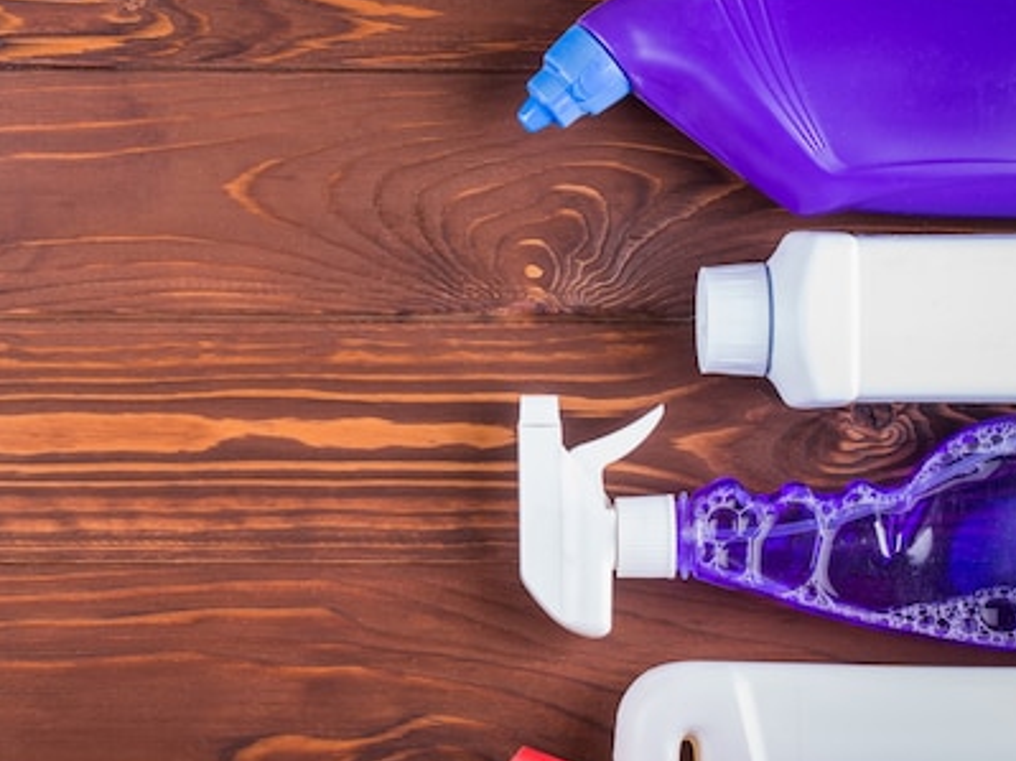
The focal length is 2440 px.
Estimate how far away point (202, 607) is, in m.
0.946
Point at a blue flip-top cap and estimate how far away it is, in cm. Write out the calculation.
Pixel: (574, 82)
Opposite edges: (523, 123), (609, 52)
Size in the image = √((609 - 523)² + (123 - 52)²) = 112 px
Physical size ≈ 4.3 cm
Depth = focal length · physical size / size in the image = 2440 · 4.3 / 112 = 93.7 cm
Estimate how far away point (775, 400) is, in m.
0.948
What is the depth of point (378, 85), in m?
0.968
